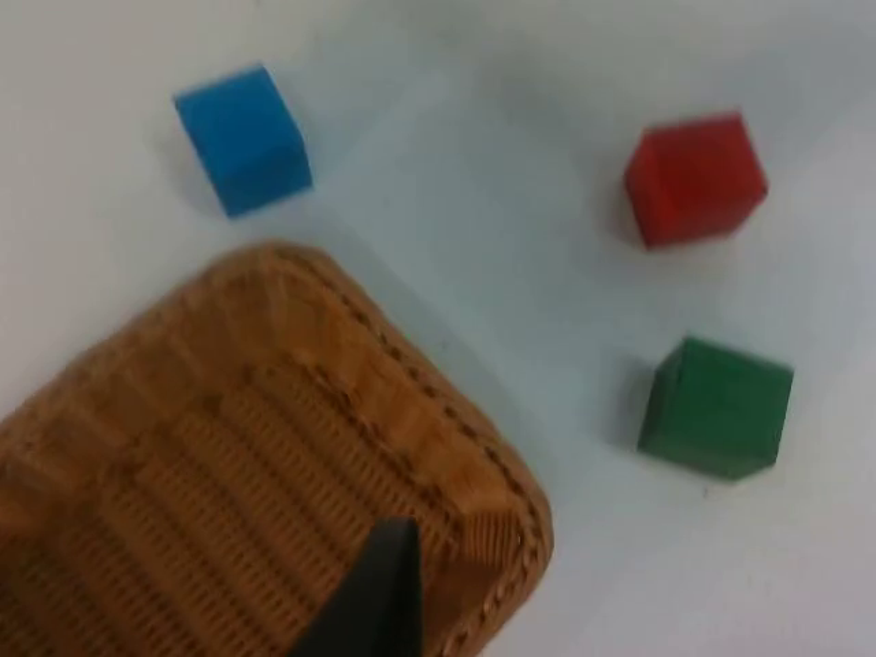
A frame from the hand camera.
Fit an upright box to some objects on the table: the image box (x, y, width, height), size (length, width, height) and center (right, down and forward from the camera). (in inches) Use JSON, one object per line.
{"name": "green cube", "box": [638, 337, 155, 143], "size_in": [2.1, 1.9, 1.9], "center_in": [4.9, 1.6, 15.4]}
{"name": "blue cube", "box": [175, 66, 137, 152], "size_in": [2.0, 1.9, 1.9], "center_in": [-3.8, -3.6, 17.1]}
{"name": "red cube", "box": [626, 112, 142, 136], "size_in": [2.0, 1.9, 1.9], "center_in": [5.1, -2.8, 17.1]}

